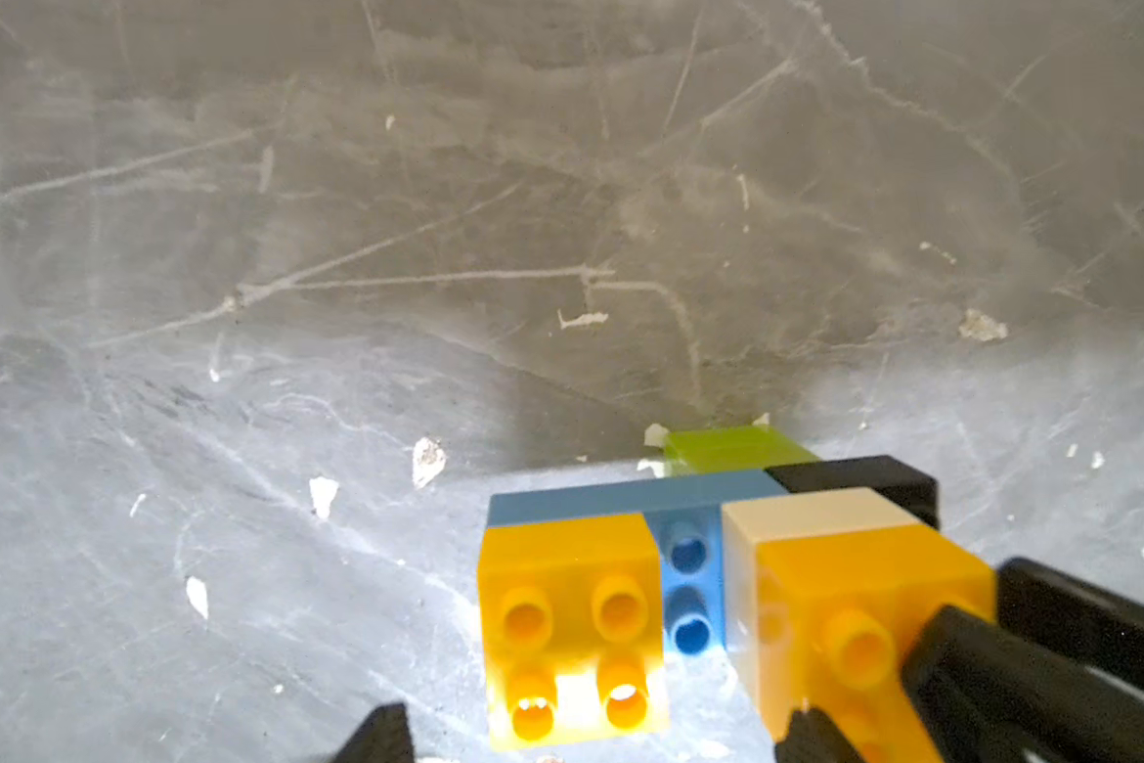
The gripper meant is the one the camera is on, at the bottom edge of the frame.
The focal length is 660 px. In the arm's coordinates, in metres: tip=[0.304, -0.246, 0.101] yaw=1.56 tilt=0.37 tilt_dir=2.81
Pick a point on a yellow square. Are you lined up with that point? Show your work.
Yellow square: at (573, 628)
Spot straight below the gripper: (575, 672)
Gap right in the picture: about -0.001 m
Gap up in the picture: about 0.007 m
Picture right, in the arm's axes = (cos(yaw), sin(yaw)) = (cos(1.56), sin(1.56)) = (0.011, 1.000)
Picture up, in the arm's axes = (-sin(yaw), cos(yaw)) = (-1.000, 0.011)
Move = gap right * picture right + gap up * picture up = -0.001 * (0.011, 1.000) + 0.007 * (-1.000, 0.011) = (-0.007, -0.001) m
Target = tip + move = (0.304, -0.246) + (-0.007, -0.001) = (0.297, -0.247) m
Length of the move = sqrt((-0.007)^2 + (-0.001)^2) = 0.007 m
Lined up (within 0.02 m)? 0.007 < 0.02, so yes
